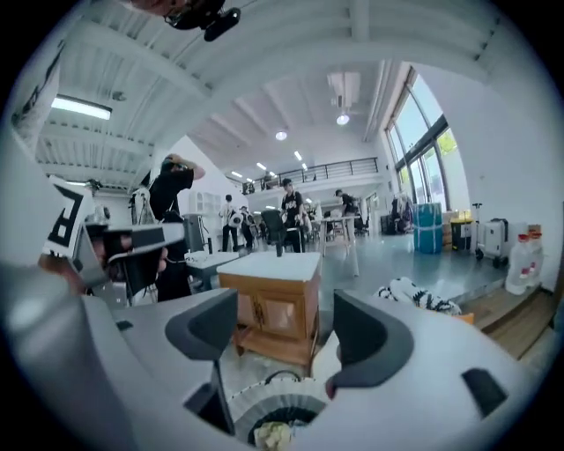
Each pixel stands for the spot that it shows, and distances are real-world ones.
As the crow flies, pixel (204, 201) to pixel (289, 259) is 3865 millimeters.
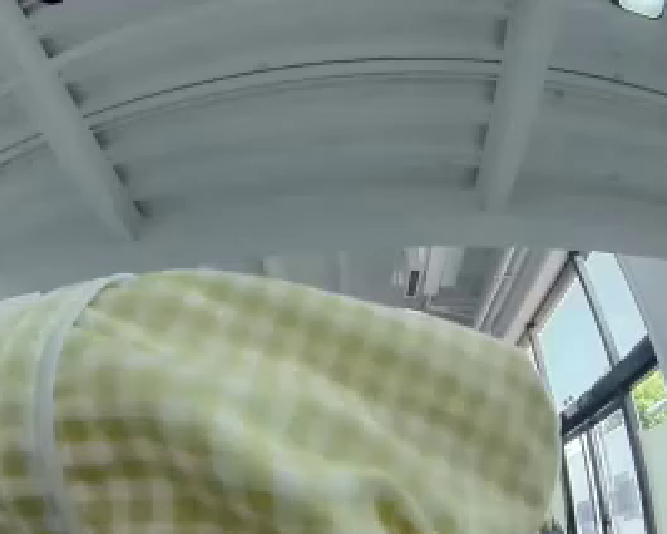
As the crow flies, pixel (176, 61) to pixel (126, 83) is 267 millimeters.
